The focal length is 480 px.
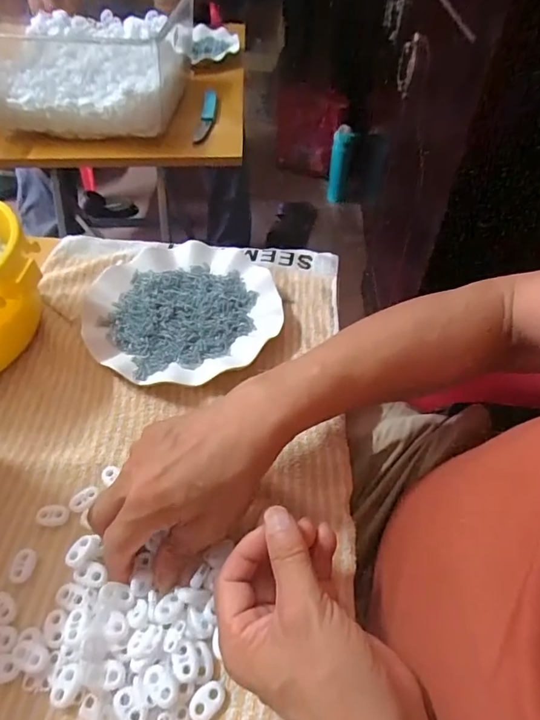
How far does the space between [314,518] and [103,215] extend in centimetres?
118.5

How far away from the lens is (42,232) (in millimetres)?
1145

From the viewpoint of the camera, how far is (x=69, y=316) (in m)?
0.472

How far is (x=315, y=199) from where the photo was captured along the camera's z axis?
1.352 meters

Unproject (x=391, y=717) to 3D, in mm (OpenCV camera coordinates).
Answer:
(54, 159, 212)

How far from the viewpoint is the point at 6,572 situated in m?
0.319

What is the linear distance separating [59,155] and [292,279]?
42.8 centimetres

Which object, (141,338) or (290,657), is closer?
(290,657)

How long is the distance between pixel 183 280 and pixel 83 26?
610 mm

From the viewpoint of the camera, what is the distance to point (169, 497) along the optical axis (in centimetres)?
27.7

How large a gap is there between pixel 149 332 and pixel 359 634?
306 millimetres

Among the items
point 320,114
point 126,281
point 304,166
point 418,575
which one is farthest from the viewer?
point 304,166

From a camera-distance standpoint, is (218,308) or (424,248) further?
(424,248)

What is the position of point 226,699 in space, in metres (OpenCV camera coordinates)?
(-0.026, 0.198, 0.278)

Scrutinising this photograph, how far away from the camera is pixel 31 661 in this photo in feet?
0.921

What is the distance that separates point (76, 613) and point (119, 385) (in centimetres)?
17.9

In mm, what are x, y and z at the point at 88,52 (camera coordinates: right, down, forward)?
(-279, -473, 734)

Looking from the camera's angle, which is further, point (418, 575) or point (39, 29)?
point (39, 29)

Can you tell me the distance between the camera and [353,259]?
1.437 metres

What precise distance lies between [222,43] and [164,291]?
72.8cm

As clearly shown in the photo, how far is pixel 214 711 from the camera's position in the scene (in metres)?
0.272

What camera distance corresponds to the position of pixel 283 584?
25.3 centimetres

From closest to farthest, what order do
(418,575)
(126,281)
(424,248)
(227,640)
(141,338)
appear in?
(227,640), (418,575), (141,338), (126,281), (424,248)
